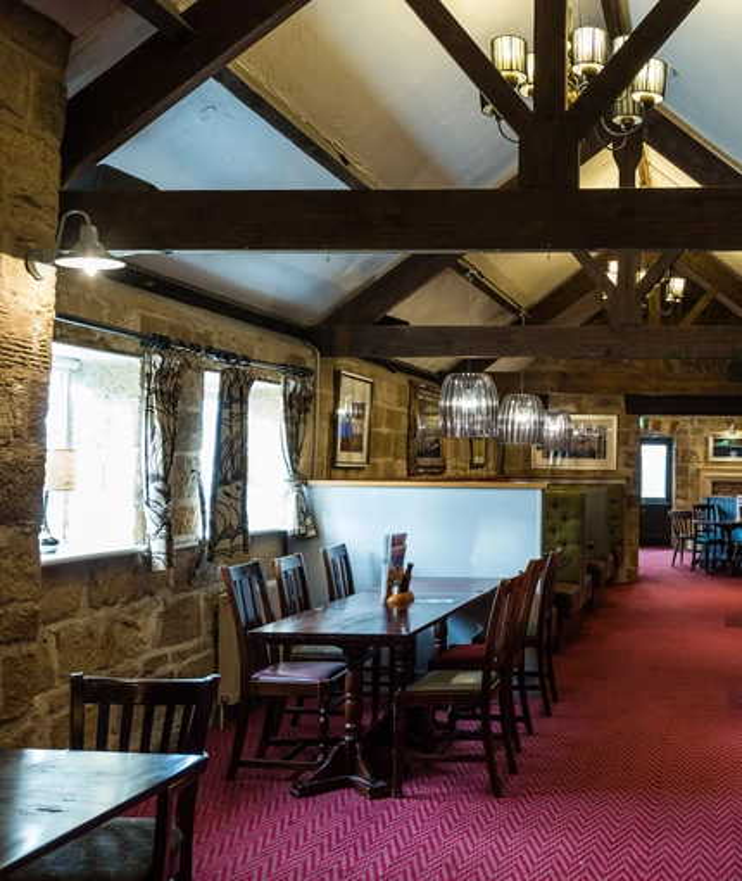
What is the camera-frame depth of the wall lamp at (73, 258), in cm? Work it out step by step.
Edges: (25, 262), (125, 263)
Actual size parallel to the image plane: about 33.2 cm
Size in the image = sqrt((125 - 25)^2 + (263 - 262)^2) = 100 px
Focal length: about 1070 px
Depth = focal length * actual size / size in the image = 1070 * 33.2 / 100 = 355.2 cm
